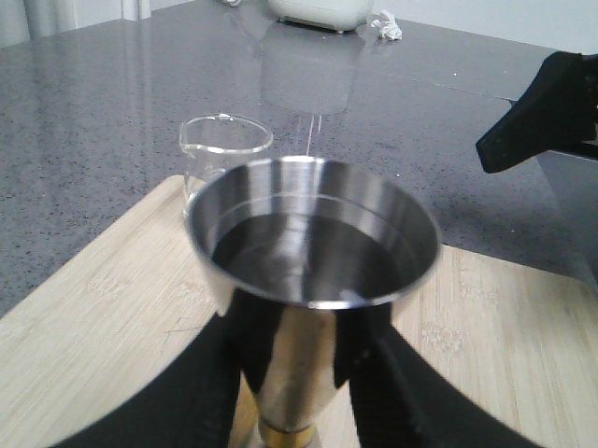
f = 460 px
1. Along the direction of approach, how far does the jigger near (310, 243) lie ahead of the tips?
around 1.0 centimeters
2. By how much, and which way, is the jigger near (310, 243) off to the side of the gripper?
0.3 centimeters right
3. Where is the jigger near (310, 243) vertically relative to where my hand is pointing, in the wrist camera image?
2.1 centimeters up
